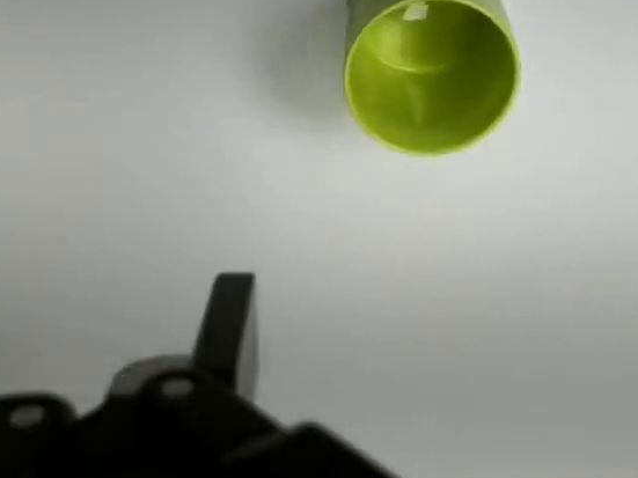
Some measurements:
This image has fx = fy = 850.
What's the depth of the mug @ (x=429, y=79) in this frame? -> 496 mm
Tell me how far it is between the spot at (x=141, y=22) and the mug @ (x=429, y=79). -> 172 mm
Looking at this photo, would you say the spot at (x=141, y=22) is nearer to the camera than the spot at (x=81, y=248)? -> Yes
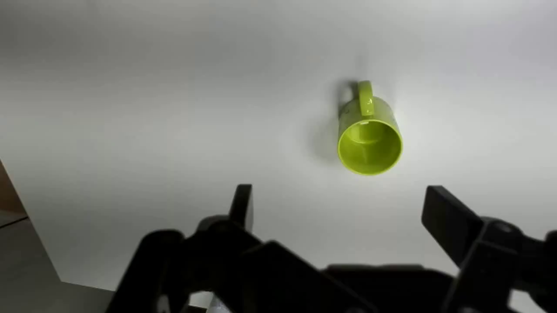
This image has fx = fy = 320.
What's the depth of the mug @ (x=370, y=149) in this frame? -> 510 mm
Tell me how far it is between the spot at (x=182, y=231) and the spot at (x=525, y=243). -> 690 mm
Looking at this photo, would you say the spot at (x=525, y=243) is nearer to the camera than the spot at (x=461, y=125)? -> Yes
